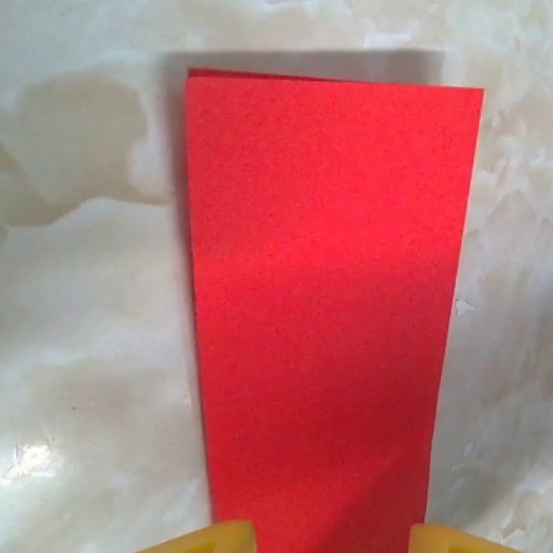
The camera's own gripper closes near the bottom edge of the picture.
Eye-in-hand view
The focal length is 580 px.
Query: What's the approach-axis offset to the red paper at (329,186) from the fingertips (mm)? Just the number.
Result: 90
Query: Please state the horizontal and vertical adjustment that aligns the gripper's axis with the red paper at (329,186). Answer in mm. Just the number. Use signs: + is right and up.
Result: (-1, 40)
